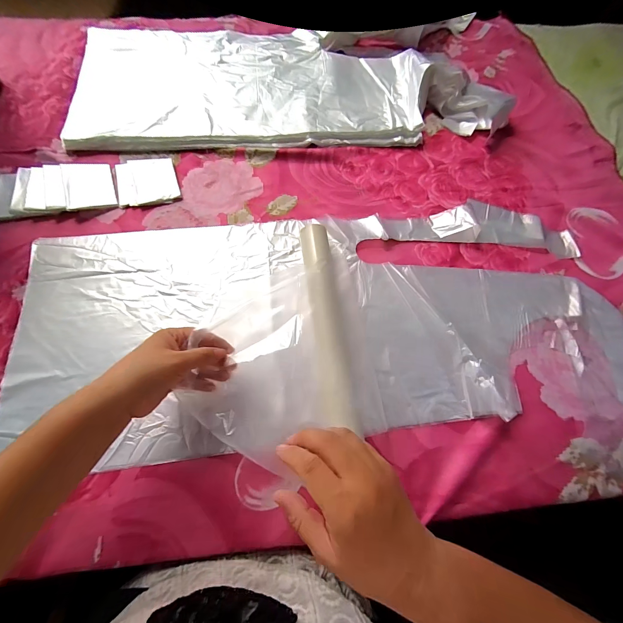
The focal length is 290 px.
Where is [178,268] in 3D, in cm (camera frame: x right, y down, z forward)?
(-18.7, -6.0, 40.6)

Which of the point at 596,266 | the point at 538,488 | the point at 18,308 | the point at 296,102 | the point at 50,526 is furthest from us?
the point at 296,102

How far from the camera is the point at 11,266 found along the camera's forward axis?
1.258ft

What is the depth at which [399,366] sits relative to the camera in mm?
370

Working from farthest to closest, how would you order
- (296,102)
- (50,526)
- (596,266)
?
(296,102) → (596,266) → (50,526)

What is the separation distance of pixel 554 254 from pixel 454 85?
1.136 ft

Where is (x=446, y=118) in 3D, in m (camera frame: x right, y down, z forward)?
(0.247, -0.355, 0.533)

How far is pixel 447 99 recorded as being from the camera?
522 mm

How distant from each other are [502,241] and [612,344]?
0.193 metres

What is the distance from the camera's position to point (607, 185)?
476mm

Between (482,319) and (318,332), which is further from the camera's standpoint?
(482,319)

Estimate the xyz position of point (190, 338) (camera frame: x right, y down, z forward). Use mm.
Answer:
(-125, 28, 300)

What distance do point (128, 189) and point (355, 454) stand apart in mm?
477

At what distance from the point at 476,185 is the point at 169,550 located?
0.647m

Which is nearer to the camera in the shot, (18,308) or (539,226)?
(18,308)

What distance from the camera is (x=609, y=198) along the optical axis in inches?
18.53

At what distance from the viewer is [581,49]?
596 mm

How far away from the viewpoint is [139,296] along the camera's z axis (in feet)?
1.263

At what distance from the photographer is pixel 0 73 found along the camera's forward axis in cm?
49.1

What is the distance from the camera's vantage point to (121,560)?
289mm

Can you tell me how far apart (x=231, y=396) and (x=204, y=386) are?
0.103 ft

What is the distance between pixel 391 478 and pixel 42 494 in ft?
0.846

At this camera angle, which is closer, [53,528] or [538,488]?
[53,528]
